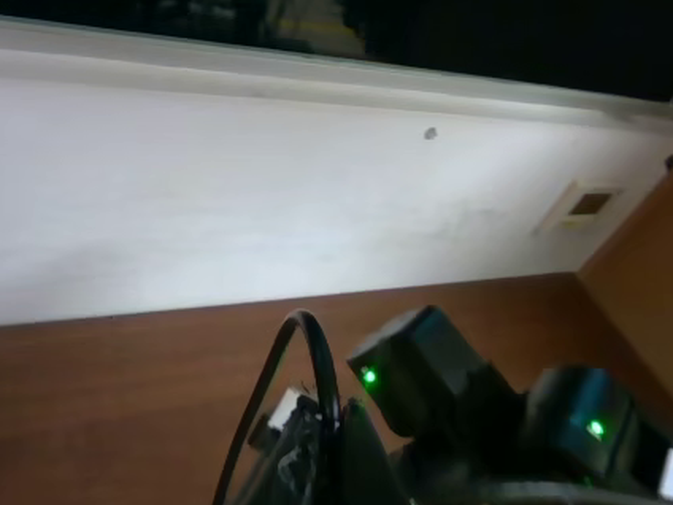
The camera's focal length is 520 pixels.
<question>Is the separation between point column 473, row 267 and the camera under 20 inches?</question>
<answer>nope</answer>
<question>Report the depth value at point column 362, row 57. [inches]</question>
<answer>24.7 inches</answer>
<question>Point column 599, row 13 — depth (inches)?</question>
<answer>27.7 inches</answer>
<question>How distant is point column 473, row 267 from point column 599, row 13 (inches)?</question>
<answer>18.2 inches</answer>
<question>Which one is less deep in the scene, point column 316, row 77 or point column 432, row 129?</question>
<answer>point column 316, row 77</answer>
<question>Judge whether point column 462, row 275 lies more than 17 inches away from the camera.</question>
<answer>yep</answer>
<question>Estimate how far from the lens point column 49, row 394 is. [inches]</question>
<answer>24.6 inches</answer>
